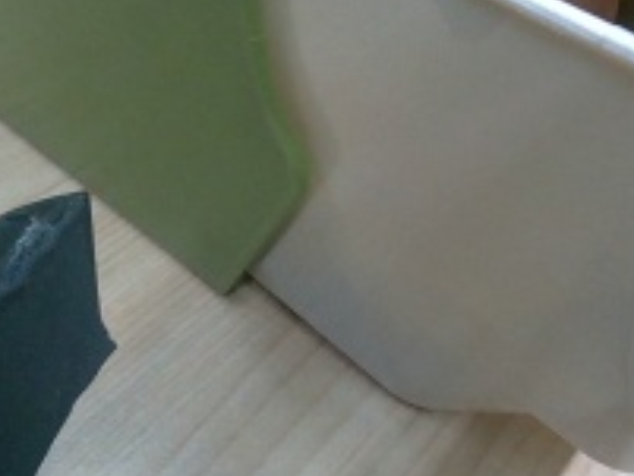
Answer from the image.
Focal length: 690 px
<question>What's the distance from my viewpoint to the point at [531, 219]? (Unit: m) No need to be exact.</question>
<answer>0.08 m.</answer>
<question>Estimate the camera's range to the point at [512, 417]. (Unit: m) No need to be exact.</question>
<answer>0.16 m.</answer>
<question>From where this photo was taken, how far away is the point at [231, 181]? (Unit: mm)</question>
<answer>135 mm.</answer>
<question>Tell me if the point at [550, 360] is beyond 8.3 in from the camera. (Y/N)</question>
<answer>N.</answer>
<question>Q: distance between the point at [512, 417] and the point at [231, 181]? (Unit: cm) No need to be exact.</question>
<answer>9 cm.</answer>
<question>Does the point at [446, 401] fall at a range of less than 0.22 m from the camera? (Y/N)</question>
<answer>Y.</answer>
